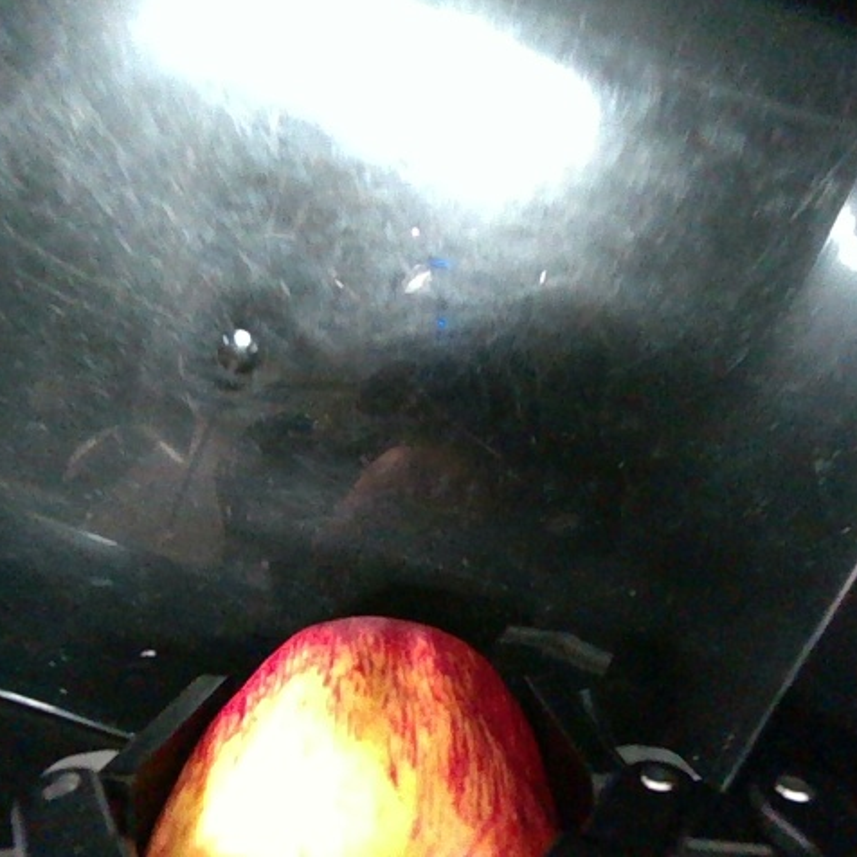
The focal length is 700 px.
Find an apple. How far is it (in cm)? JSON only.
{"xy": [377, 740], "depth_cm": 10.1}
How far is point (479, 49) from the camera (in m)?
0.134
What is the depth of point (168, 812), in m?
0.111
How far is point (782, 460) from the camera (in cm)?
15.4
